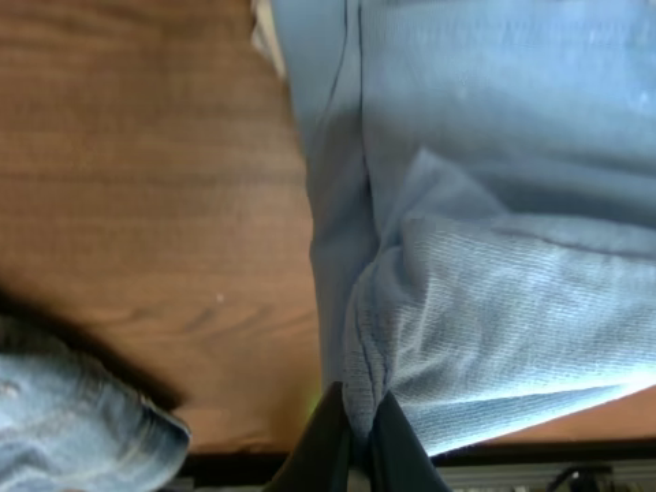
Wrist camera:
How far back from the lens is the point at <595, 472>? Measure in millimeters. 384mm
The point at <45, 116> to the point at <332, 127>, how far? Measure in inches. 4.1in
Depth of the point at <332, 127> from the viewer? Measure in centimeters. 16.0cm
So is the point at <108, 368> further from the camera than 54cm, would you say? no
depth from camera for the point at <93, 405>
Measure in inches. 9.8in
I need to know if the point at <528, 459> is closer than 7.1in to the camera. no
